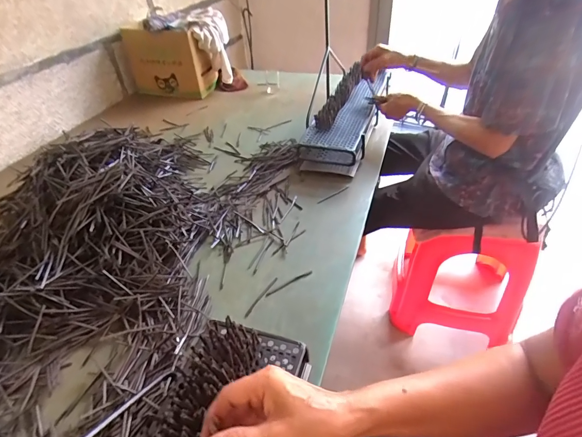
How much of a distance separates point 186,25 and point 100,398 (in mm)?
1227

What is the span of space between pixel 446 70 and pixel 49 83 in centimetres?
129.3

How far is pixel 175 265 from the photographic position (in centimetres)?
69.0

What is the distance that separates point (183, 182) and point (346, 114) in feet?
1.659

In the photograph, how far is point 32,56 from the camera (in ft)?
3.664

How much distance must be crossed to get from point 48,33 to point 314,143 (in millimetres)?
979

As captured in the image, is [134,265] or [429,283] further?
[429,283]

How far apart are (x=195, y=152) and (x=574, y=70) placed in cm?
93.4

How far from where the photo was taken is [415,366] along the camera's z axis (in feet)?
3.818

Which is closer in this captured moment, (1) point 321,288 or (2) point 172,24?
(1) point 321,288

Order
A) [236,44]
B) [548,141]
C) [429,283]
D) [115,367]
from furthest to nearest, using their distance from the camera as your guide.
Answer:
[236,44] → [429,283] → [548,141] → [115,367]

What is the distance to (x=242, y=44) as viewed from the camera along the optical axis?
2.250 m

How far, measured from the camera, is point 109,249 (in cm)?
66.0

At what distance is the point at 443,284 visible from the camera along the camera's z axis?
1.434 metres

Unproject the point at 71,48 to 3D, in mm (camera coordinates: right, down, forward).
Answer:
(-766, -593, 1246)

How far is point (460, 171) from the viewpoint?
90.5 centimetres

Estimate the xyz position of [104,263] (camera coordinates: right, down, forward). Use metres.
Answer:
(-0.342, 0.083, 0.653)

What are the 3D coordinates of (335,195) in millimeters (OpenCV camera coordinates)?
(110, -58, 874)

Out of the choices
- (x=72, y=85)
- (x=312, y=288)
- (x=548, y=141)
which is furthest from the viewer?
(x=72, y=85)

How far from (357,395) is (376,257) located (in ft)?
4.168

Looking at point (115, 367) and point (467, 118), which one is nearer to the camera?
point (115, 367)

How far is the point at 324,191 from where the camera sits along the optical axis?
2.906 ft

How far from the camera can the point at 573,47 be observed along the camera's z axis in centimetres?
67.0
